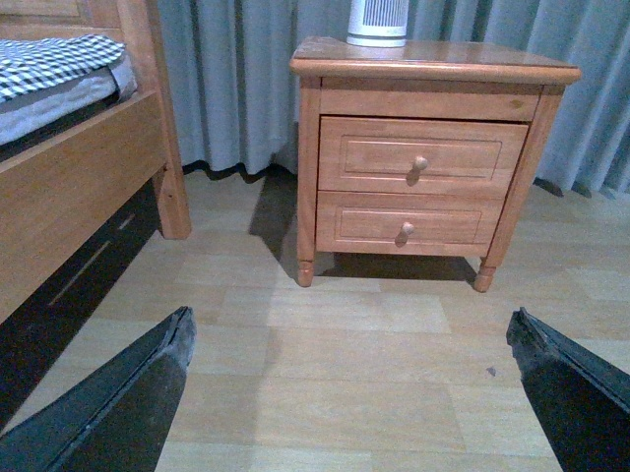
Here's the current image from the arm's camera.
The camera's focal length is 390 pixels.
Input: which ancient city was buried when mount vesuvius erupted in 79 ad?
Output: pompeii was buried by that eruption, along with nearby towns like herculaneum.
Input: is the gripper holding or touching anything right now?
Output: no, the gripper is open and empty.
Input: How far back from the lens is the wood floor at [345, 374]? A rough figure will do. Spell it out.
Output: Twenty-seven inches
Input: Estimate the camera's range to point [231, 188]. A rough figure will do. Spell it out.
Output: Fifty-two inches
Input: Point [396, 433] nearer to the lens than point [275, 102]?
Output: Yes
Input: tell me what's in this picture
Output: an open gripper faces a bedroom with a light wood floor, a wooden nightstand with a white cylinder on top, part of a wooden bed on the left and pale curtains behind.
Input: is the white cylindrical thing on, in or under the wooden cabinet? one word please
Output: on
